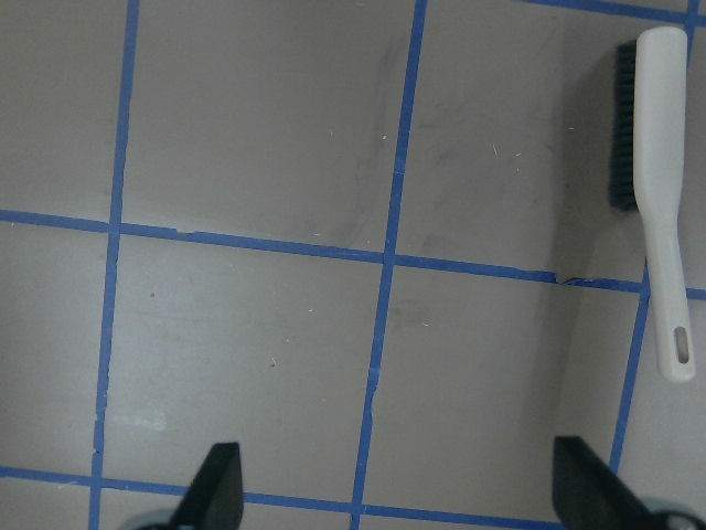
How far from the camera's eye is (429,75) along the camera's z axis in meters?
0.44

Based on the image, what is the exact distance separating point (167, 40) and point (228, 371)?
295 millimetres

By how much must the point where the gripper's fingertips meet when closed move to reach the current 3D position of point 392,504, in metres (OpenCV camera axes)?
(0.023, 0.169, 0.328)

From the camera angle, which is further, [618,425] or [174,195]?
[618,425]

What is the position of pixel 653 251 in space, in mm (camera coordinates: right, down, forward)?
(237, -12, 406)

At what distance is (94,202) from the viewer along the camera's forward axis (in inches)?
17.75

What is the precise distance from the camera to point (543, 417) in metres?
0.48

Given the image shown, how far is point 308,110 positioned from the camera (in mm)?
446

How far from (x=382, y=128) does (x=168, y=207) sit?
201mm

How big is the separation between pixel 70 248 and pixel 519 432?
1.456 ft

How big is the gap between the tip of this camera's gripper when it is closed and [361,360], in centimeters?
31.3

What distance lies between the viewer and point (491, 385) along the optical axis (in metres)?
0.48

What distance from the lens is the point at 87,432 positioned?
0.47 m

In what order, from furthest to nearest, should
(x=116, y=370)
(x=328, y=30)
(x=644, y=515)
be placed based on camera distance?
(x=116, y=370) → (x=328, y=30) → (x=644, y=515)

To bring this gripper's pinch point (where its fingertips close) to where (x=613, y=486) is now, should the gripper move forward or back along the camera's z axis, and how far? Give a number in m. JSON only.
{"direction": "back", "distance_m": 0.043}

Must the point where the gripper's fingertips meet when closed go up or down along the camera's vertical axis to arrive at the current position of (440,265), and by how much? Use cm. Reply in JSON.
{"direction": "up", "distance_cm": 5.9}

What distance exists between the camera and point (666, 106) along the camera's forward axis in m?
0.40

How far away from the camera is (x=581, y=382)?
0.48 m

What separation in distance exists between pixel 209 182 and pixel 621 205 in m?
0.37

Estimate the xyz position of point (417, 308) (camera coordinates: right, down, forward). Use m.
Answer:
(0.057, 0.038, 0.467)

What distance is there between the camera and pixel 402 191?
0.46 m

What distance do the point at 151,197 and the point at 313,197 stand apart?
0.469 feet

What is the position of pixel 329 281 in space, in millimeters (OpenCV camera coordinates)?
(-23, 13, 463)

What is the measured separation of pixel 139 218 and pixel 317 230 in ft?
0.52

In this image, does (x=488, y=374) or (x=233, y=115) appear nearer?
(x=233, y=115)

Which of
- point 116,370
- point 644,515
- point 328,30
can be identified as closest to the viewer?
point 644,515
